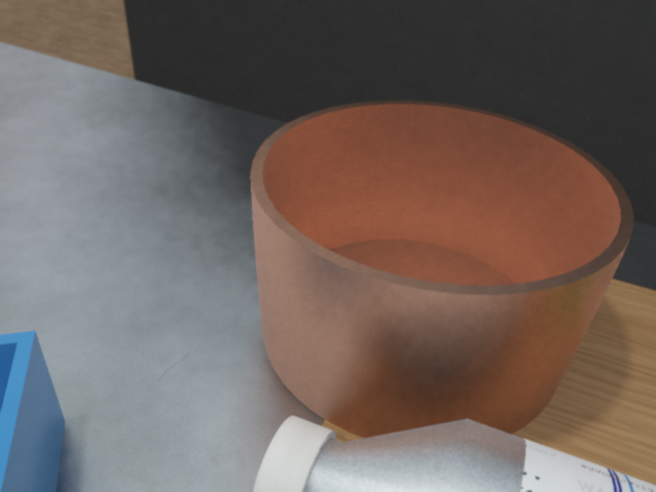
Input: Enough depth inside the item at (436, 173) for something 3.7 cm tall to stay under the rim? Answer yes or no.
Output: yes
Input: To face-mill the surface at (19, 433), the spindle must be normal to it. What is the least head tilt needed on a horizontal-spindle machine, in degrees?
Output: 0
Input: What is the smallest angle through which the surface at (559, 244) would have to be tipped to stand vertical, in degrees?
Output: 3
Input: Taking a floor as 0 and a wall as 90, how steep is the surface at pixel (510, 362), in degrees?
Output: 88
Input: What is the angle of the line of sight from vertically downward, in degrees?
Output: 54
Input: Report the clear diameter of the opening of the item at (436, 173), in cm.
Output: 13.3
